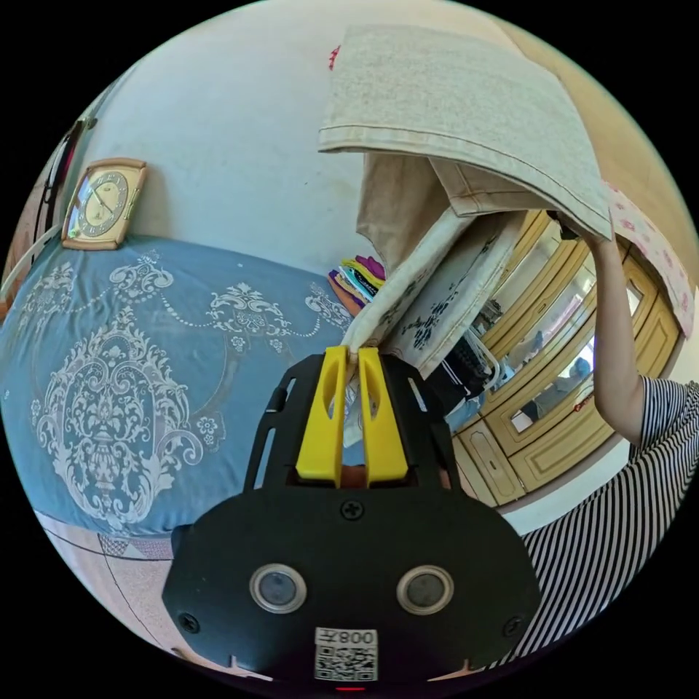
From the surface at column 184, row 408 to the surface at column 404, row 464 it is 20 in.
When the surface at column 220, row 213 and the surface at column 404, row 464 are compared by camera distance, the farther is the surface at column 220, row 213.
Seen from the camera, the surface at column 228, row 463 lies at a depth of 13 in.
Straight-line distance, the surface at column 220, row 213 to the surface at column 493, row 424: 100 in.
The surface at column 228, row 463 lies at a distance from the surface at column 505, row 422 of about 80 in.
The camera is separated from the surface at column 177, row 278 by 24 in.
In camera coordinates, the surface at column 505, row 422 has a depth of 59 in.
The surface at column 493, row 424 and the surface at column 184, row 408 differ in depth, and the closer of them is the surface at column 184, row 408.
